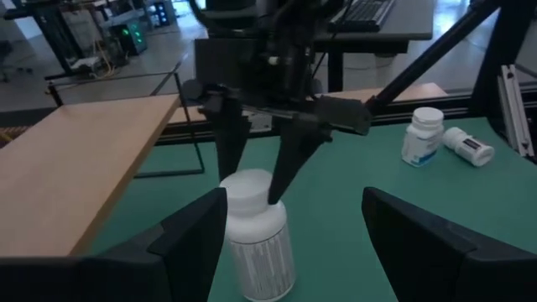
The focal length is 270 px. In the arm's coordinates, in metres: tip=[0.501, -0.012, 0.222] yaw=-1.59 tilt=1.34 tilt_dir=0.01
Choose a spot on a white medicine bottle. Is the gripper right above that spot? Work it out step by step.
White medicine bottle: pixel (255, 239)
Where the gripper would land: below the picture
Error right in the picture ≈ -0.040 m
Error up in the picture ≈ 0.079 m
Picture right, in the arm's axes = (cos(yaw), sin(yaw)) = (cos(-1.59), sin(-1.59)) = (-0.019, -1.000)
Picture up, in the arm's axes = (-sin(yaw), cos(yaw)) = (1.000, -0.019)
Move = error right · picture right + error up · picture up = -0.040 · (-0.019, -1.000) + 0.079 · (1.000, -0.019) = (0.080, 0.038) m
New position = tip + move = (0.501, -0.012) + (0.080, 0.038) = (0.581, 0.026) m
Length of the move = √(0.080² + 0.038²) = 0.089 m
Lined up (within 0.02 m)? 0.089 ≥ 0.02, so no
